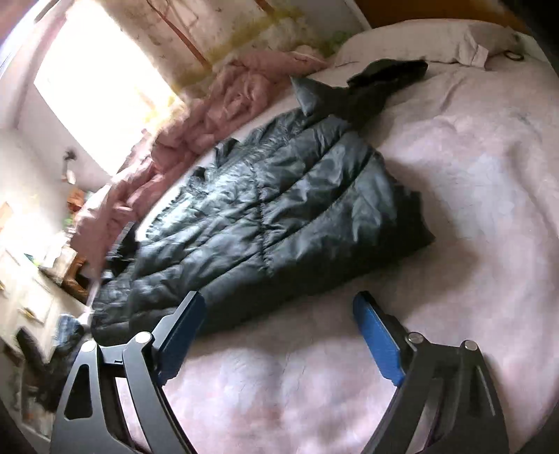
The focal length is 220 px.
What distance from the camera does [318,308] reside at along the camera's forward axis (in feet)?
0.421

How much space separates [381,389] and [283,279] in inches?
3.24

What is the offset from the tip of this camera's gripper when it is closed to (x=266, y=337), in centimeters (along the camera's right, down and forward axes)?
(-0.9, 3.2, 0.6)

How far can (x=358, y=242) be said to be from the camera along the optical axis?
0.336ft

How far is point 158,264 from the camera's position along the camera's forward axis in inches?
8.19

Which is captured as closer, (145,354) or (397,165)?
(145,354)

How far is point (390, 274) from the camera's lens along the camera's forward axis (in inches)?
4.48

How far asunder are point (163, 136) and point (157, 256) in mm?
764

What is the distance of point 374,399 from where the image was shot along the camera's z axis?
0.247 feet

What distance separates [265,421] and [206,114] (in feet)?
3.002

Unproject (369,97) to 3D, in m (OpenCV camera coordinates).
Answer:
(0.131, -0.199, 0.244)

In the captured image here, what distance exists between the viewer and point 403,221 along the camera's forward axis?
9.5 cm

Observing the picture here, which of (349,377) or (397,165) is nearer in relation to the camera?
(349,377)

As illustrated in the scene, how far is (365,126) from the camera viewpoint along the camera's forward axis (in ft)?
0.770

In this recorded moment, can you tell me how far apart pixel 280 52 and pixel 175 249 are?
0.981 metres

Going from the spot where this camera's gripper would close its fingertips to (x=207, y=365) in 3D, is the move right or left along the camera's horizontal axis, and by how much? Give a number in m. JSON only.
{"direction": "left", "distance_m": 0.059}

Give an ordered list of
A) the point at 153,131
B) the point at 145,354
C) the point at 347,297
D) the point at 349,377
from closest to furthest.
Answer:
the point at 145,354
the point at 349,377
the point at 347,297
the point at 153,131

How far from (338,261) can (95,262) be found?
3.434ft

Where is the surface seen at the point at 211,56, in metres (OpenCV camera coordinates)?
(-0.384, -1.027, 0.863)

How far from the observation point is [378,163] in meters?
0.115

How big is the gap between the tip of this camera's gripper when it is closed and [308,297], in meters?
0.021

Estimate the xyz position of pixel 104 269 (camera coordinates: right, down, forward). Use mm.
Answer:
(-804, 154, 746)

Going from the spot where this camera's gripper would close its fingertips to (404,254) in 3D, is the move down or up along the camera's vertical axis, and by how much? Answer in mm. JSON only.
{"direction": "up", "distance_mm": 26}

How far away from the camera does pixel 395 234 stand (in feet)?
0.320

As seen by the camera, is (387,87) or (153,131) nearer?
(387,87)

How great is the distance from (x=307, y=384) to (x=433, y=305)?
8.1 cm

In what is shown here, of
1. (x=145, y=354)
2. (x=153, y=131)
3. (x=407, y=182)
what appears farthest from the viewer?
(x=153, y=131)
